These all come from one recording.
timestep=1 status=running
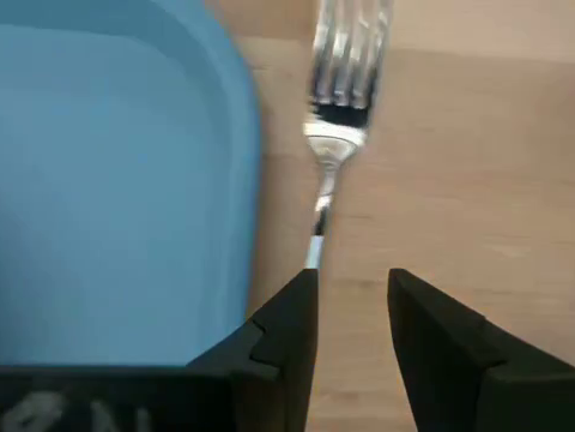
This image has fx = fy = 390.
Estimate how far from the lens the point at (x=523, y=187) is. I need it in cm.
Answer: That's 14.8 centimetres.
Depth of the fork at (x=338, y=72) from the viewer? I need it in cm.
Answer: 15.4 centimetres from the camera.
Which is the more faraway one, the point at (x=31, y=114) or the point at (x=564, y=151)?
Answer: The point at (x=31, y=114) is further.
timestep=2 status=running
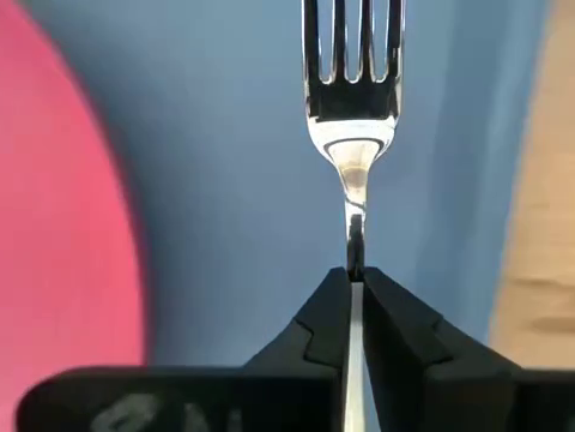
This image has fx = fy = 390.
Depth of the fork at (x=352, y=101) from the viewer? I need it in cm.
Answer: Estimated at 10.2 centimetres.
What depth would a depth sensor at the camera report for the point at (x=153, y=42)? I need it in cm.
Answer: It's 14.5 centimetres away.
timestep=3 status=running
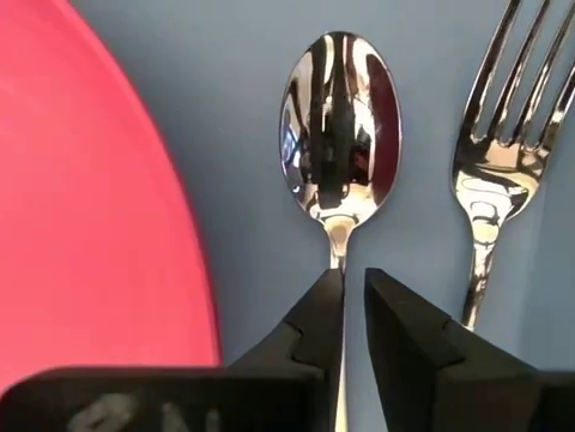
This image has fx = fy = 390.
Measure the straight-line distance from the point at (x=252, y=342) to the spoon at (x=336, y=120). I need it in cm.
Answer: It's about 8.0 centimetres.
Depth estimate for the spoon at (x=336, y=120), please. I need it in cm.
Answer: Its depth is about 10.5 centimetres.
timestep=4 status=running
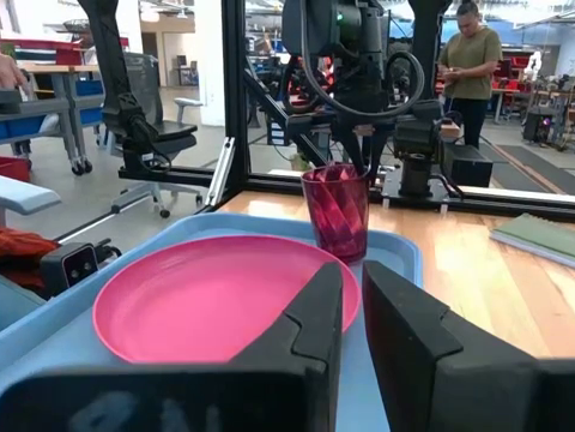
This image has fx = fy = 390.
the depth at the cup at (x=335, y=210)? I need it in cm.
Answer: Approximately 47.4 centimetres.
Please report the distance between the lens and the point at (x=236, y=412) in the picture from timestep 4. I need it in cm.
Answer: I'd estimate 3.5 centimetres.
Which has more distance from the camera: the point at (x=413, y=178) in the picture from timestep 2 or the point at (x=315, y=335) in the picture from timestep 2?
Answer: The point at (x=413, y=178) in the picture from timestep 2, by depth.
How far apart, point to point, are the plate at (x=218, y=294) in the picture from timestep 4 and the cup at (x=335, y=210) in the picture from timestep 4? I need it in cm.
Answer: Straight line: 16.8 centimetres.
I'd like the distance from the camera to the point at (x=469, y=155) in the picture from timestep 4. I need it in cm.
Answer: That's 233.1 centimetres.
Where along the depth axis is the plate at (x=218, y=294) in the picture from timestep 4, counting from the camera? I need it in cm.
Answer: I'd estimate 43.6 centimetres.
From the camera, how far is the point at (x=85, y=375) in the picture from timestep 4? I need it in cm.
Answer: Around 3.5 centimetres.
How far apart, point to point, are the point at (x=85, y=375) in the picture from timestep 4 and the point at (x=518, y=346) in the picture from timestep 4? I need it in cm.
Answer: About 42.3 centimetres apart.
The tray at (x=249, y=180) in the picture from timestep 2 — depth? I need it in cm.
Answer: 14.4 centimetres.
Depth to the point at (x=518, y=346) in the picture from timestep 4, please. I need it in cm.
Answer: The depth is 36.2 centimetres.
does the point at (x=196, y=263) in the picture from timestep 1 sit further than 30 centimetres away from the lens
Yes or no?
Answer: no
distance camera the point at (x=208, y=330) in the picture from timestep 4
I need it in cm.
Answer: The depth is 37.8 centimetres.
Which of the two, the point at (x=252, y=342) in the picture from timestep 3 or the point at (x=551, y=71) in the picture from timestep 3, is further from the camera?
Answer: The point at (x=252, y=342) in the picture from timestep 3 is deeper.
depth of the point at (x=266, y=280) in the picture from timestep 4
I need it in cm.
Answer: It's about 46.2 centimetres away.
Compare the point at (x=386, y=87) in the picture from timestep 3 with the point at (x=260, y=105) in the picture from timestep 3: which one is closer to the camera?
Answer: Pretty sure it's the point at (x=386, y=87) in the picture from timestep 3.
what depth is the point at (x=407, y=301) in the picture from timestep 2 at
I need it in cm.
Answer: Approximately 7.9 centimetres.
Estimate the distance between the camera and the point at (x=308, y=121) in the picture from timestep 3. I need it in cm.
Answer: I'd estimate 10.7 centimetres.
